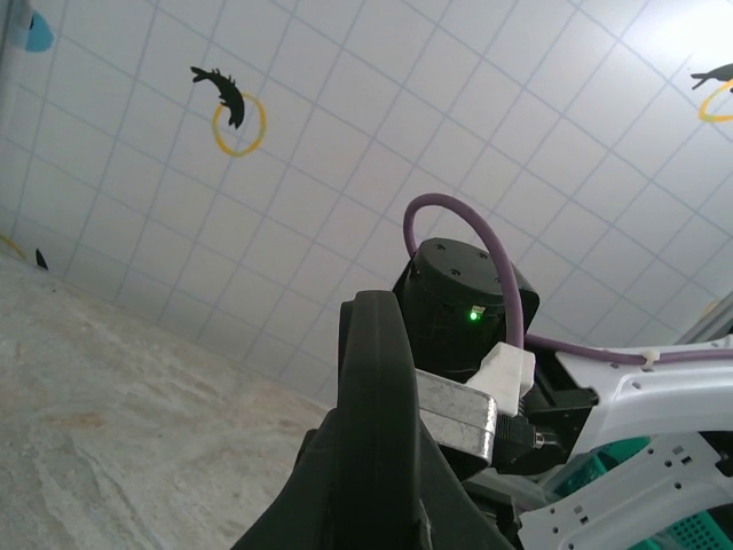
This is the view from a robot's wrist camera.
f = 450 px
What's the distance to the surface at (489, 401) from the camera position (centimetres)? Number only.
15.5
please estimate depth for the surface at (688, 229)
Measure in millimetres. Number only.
635
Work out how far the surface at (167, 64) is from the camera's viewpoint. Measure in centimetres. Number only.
54.4
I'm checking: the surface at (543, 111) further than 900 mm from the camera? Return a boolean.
False
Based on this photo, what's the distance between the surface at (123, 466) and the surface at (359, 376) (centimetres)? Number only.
48.4
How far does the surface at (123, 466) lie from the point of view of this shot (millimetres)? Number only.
449
